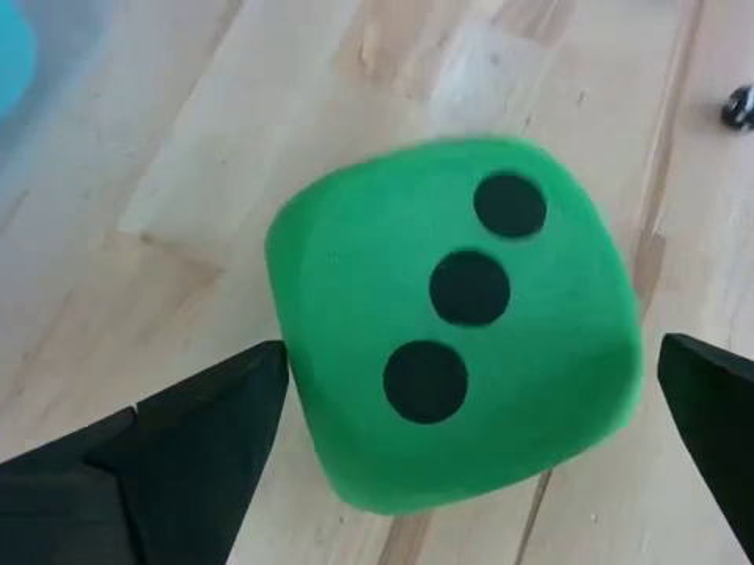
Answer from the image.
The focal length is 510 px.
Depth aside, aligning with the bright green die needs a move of 6 mm to the left and 10 mm up.
